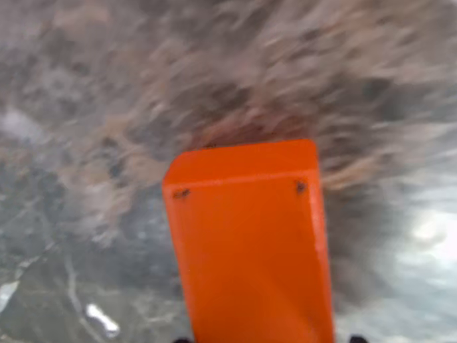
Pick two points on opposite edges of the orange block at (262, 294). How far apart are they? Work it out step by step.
Actual size ≈ 2.9 cm
Opposite edges: (186, 302), (329, 287)
Size in pixels = sqrt((329 - 186)^2 + (302 - 287)^2) = 144 px
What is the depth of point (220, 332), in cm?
9.0
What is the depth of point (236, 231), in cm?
8.4
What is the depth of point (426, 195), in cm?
9.5
